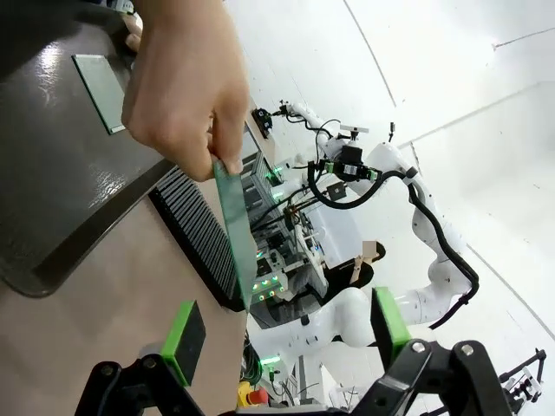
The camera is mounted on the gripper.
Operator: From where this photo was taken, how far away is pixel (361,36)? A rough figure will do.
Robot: about 12 ft
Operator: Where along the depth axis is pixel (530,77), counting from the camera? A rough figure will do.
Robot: about 12 ft
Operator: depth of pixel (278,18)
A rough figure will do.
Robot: about 12 ft
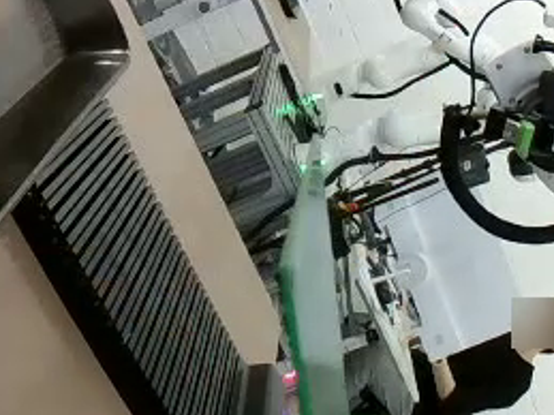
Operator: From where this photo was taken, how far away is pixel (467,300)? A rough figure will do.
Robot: about 8 ft
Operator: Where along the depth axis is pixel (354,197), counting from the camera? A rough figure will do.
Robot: about 8 ft
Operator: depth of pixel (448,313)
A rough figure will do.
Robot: about 8 ft
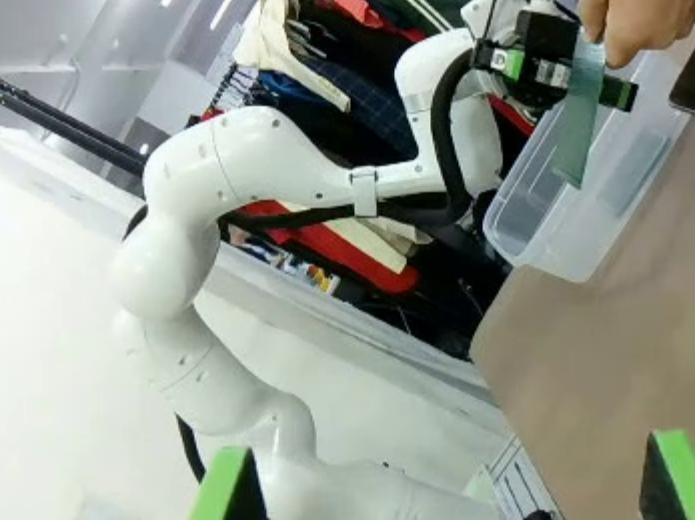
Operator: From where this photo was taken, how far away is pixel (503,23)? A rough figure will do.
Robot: about 2 ft
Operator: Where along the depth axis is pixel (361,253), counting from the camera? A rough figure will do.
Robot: about 7 ft
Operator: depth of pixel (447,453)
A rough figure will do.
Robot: about 7 ft
